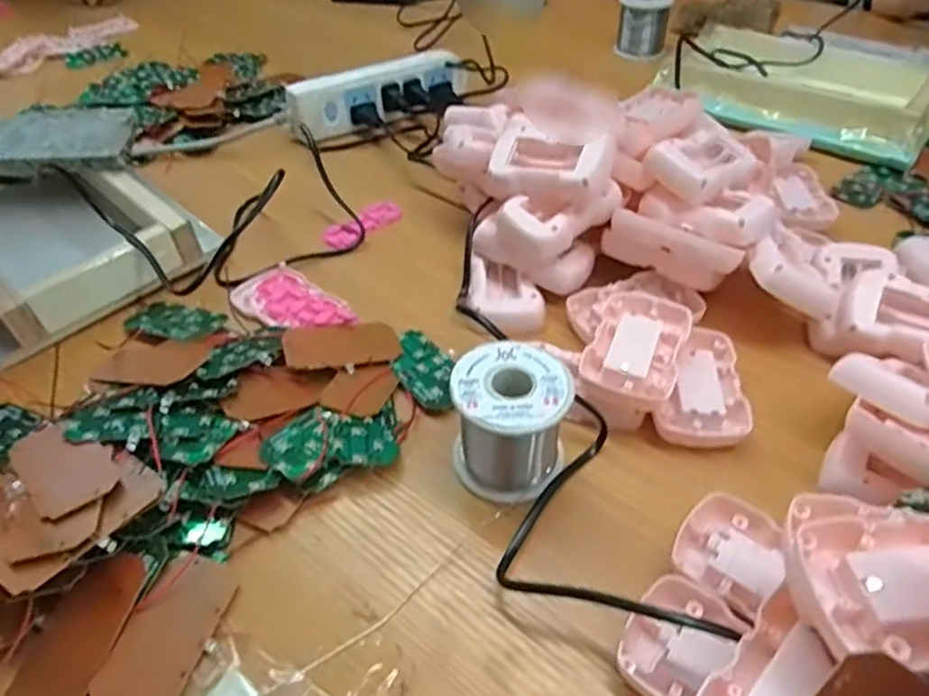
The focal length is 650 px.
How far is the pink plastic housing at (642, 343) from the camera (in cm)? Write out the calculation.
Edges: (666, 299), (633, 406)
Real size ≈ 7.0 cm
Size in the image = sqrt((666 - 633)^2 + (406 - 299)^2) = 112 px
Distance from the camera = focal length * real size / size in the image = 650 * 7.0 / 112 = 40.6 cm
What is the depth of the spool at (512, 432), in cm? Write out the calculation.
Edges: (512, 340), (512, 504)
Real size ≈ 8.9 cm
Size in the image = 504 - 340 = 164 px
Distance from the camera = focal length * real size / size in the image = 650 * 8.9 / 164 = 35.3 cm
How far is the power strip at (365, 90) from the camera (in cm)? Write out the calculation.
Edges: (287, 118), (467, 73)
Real size ≈ 19.2 cm
Size in the image = sqrt((467 - 287)^2 + (118 - 73)^2) = 186 px
Distance from the camera = focal length * real size / size in the image = 650 * 19.2 / 186 = 67.1 cm
